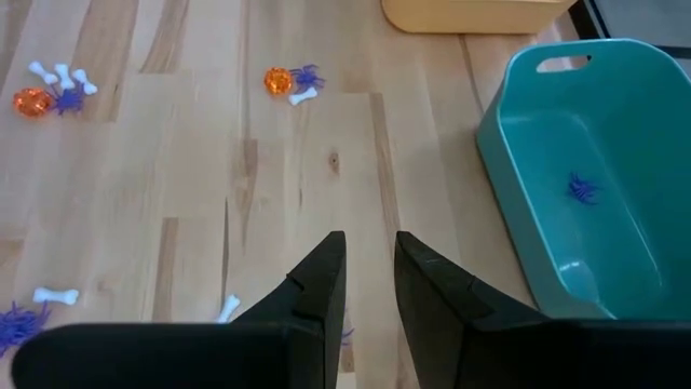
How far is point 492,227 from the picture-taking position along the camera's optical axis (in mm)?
278

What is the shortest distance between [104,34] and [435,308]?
362mm

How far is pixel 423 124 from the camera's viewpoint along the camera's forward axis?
30.7 cm

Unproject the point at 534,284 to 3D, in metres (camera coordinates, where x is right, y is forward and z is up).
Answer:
(0.139, 0.249, -0.066)

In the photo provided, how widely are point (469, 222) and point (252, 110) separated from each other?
199 mm

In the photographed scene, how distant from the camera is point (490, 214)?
0.283m

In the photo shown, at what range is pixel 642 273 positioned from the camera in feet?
0.894

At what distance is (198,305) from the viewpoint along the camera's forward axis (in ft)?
0.761

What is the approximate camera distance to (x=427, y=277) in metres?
0.077

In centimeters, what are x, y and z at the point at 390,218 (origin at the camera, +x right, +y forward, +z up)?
(3.7, 27.1, -2.0)

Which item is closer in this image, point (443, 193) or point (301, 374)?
point (301, 374)

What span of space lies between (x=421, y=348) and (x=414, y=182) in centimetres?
21.3

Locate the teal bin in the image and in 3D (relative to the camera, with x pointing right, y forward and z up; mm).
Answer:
(561, 195), at (186, 293, -1)

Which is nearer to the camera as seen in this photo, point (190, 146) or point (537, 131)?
point (190, 146)

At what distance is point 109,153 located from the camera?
263 mm

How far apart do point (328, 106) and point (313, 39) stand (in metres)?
0.076

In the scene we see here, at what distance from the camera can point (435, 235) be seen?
271 mm

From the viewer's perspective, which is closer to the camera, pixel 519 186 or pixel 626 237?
pixel 519 186

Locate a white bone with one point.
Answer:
(230, 309)
